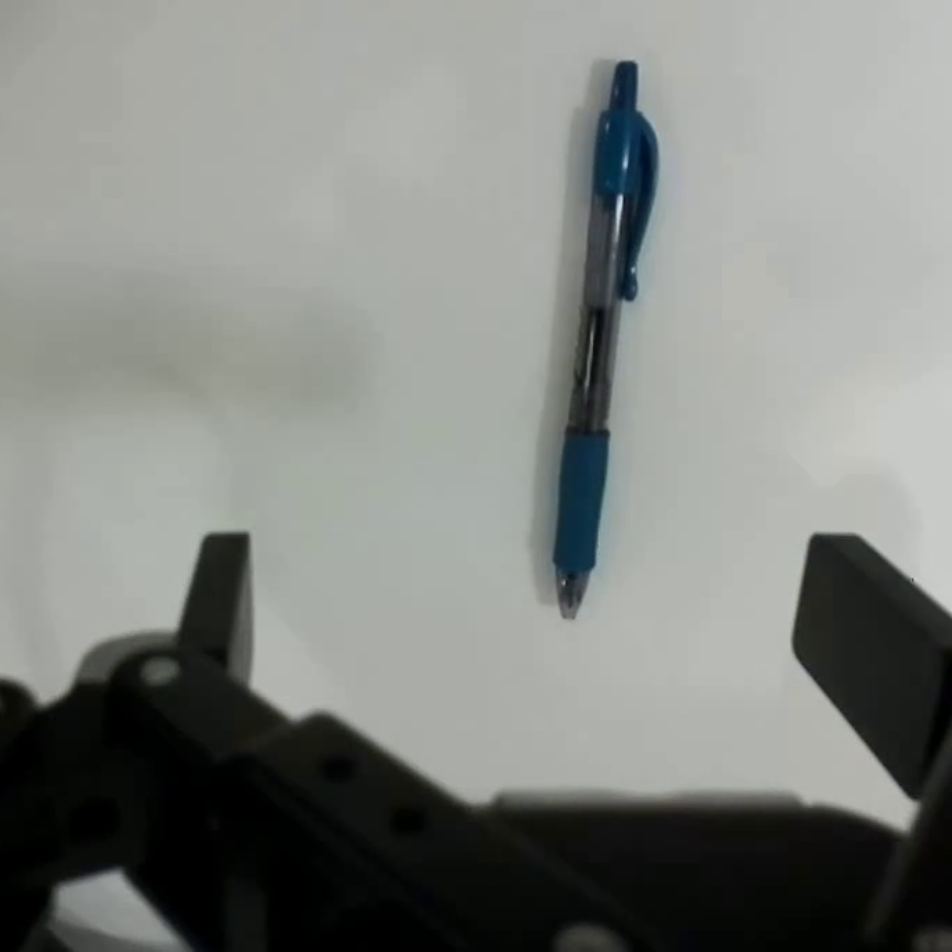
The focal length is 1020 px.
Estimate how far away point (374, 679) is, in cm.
30.0
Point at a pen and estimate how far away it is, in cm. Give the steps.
Pixel: (621, 201)
Endpoints: (577, 611), (636, 66)
Apparent span = √((636 - 577)² + (611 - 66)²) = 548 px
True span ≈ 13.9 cm
Distance = focal length × true span / apparent span = 1020 × 13.9 / 548 = 25.9 cm
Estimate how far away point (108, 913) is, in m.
0.350
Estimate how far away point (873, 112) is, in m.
0.232
